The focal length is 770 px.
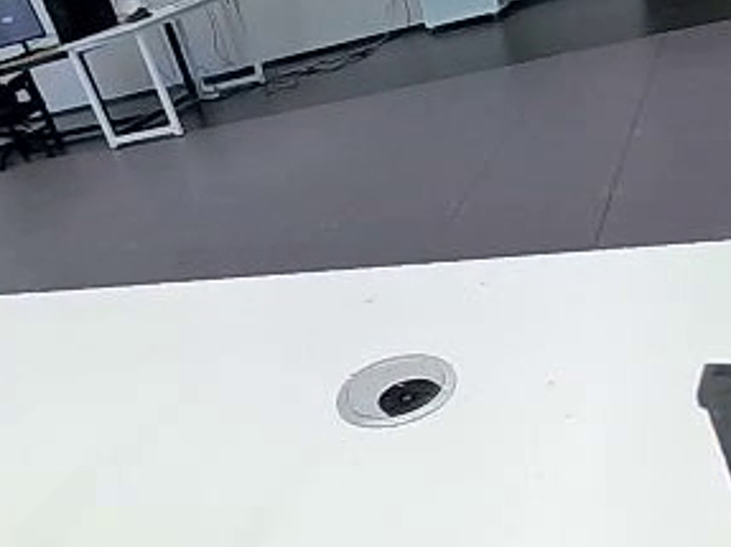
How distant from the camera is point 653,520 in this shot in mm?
250

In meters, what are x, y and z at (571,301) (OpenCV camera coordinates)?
(0.103, 0.014, 0.388)

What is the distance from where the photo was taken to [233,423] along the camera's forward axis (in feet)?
1.212

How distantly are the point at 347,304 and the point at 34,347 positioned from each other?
23.3 cm

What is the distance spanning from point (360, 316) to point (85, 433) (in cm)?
16.1

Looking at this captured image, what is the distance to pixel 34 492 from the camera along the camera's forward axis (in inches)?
14.05

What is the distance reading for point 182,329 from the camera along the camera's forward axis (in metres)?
0.485

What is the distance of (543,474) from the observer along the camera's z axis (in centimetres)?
28.2

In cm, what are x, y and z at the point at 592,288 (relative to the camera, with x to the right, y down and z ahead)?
(11.4, 0.8, 39.3)

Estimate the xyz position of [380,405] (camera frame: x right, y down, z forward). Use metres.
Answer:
(0.007, 0.061, 0.351)

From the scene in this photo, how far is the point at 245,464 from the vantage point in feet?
1.103

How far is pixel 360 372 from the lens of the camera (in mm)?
381

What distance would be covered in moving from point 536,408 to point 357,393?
0.087m

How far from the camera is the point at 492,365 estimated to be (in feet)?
1.167

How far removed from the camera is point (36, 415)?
0.428 metres
